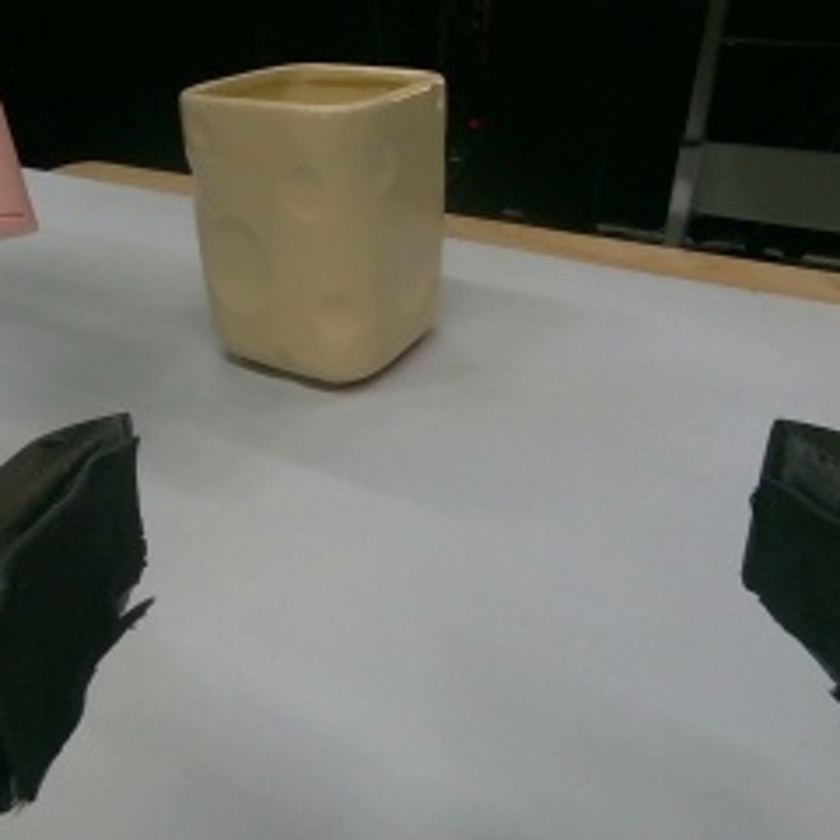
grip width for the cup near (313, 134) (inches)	3.9
